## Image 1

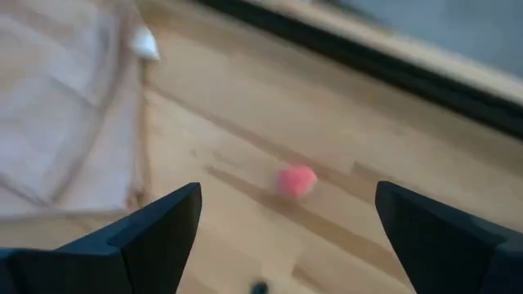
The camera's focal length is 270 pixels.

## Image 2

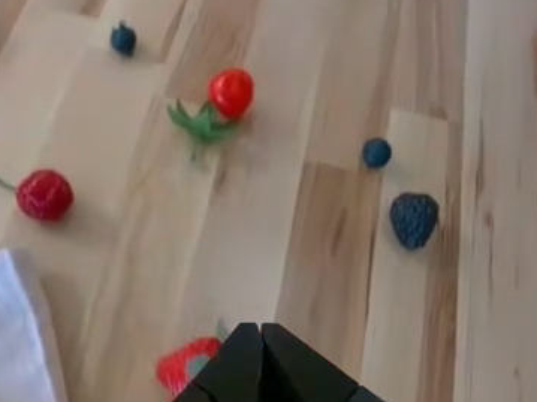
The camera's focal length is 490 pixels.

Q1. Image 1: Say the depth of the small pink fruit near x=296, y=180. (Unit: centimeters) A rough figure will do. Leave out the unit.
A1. 23

